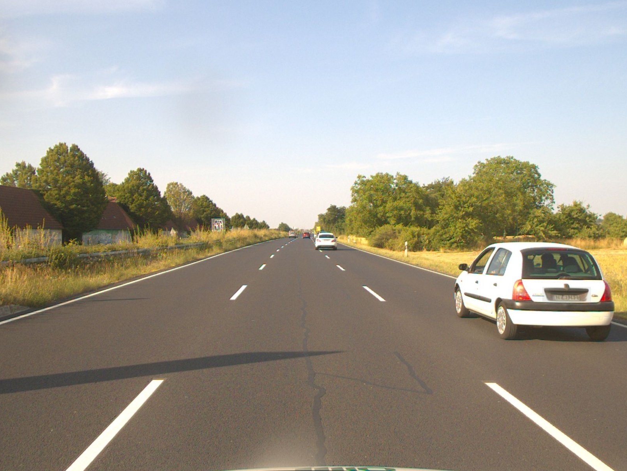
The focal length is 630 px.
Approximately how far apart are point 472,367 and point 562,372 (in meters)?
0.99

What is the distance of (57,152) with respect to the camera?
71867mm

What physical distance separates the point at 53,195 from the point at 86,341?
214 ft

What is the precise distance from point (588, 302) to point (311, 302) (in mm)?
7031

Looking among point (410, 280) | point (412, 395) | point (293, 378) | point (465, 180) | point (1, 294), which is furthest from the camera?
point (465, 180)

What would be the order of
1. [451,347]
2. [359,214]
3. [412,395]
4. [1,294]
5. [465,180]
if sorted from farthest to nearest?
1. [359,214]
2. [465,180]
3. [1,294]
4. [451,347]
5. [412,395]

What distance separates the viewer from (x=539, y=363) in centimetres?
778

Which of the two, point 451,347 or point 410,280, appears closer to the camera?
point 451,347

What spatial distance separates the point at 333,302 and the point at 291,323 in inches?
143

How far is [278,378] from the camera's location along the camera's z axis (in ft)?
22.5

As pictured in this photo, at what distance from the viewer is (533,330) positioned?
8518 millimetres

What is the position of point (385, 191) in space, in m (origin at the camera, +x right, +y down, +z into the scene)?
(9.02, -5.27, 79.69)

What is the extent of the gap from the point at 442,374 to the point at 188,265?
23180mm

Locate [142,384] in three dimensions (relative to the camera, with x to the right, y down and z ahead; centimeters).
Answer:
(-173, 143, 640)

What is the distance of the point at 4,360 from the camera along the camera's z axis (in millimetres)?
7600

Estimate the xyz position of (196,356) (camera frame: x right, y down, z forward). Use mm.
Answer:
(-1465, 1443, 7965)

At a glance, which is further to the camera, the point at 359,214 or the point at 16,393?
the point at 359,214

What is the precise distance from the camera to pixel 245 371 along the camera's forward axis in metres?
7.14

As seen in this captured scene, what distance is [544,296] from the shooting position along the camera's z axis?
8285 millimetres

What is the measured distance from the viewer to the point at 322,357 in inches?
313

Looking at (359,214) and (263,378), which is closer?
(263,378)

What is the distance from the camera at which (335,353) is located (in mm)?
8320

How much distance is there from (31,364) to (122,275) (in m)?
14.3
